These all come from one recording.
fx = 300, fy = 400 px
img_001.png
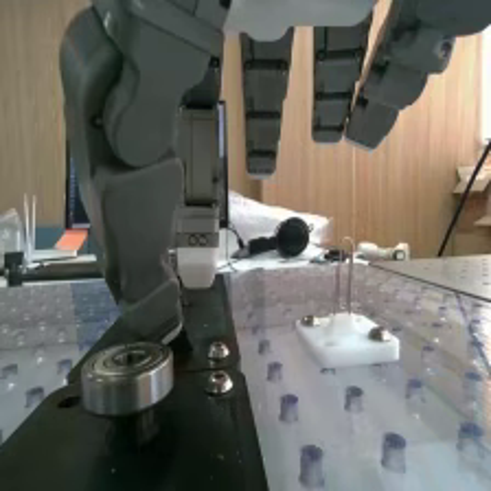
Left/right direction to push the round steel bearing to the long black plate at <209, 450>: right.
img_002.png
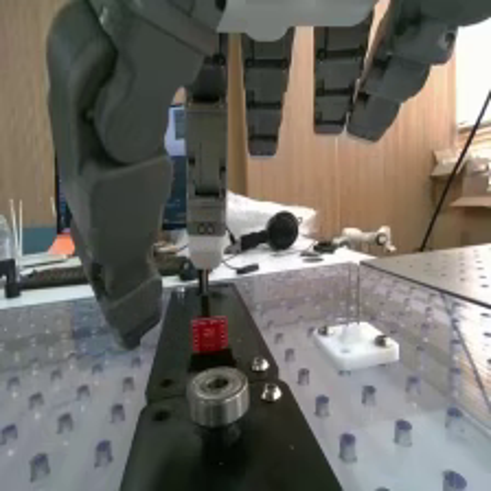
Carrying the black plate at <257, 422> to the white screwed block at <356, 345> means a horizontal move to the right in the frame.
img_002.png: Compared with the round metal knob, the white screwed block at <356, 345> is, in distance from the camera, farther.
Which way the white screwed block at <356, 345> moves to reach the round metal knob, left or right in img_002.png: left.
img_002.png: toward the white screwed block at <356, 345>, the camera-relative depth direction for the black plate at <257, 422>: farther
